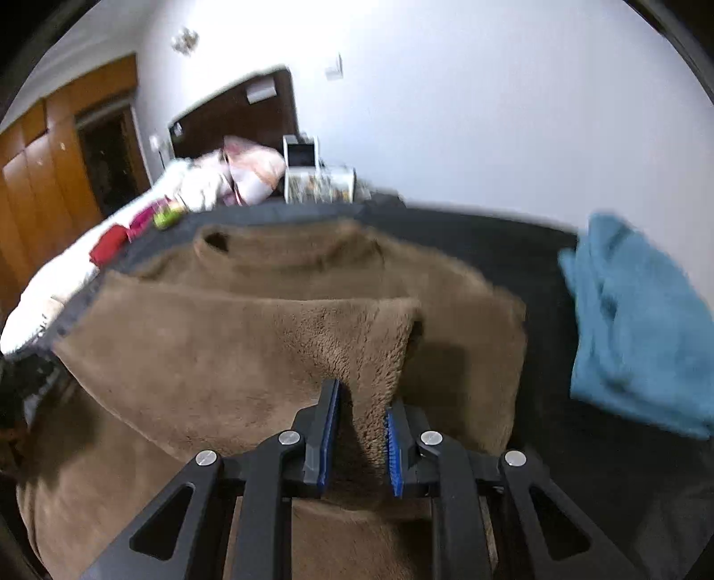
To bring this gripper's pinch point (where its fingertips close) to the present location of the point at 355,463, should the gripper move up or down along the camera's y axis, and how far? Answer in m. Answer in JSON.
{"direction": "down", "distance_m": 0.020}

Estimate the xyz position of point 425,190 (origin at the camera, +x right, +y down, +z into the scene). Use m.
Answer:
(0.231, -0.452, 0.913)

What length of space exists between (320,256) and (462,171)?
757 mm

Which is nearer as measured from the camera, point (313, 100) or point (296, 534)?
point (296, 534)

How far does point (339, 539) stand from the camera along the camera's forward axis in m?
0.109

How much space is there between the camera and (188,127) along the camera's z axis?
1439mm

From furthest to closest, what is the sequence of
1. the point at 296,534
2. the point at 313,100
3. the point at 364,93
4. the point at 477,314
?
the point at 313,100
the point at 364,93
the point at 477,314
the point at 296,534

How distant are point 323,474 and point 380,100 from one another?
1.072 meters

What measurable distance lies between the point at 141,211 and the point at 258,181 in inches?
22.98

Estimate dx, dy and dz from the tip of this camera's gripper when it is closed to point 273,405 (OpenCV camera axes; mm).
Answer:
(-46, 10, 1)

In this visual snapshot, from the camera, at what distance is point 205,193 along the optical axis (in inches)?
46.59

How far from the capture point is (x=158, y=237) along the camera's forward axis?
1.532ft

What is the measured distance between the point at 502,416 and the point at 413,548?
0.288ft

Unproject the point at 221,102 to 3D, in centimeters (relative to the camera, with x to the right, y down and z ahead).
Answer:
(-84.4, -127.3, 112.5)

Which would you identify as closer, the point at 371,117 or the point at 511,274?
the point at 511,274

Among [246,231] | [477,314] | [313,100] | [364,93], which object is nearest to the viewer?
[477,314]

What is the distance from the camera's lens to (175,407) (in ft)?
0.458

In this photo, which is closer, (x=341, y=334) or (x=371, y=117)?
(x=341, y=334)

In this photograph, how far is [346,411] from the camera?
103mm

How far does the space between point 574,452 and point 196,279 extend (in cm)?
41.5

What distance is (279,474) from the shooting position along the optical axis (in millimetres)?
59

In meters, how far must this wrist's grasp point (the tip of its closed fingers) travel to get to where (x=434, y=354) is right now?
0.062

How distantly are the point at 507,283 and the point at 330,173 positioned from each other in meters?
0.725

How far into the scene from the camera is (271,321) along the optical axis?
14.4 centimetres

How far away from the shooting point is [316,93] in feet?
2.833

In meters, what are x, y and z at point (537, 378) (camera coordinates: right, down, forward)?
(0.139, 0.051, 0.182)

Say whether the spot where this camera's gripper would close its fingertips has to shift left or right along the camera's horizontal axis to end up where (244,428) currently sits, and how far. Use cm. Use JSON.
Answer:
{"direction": "left", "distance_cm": 6.3}
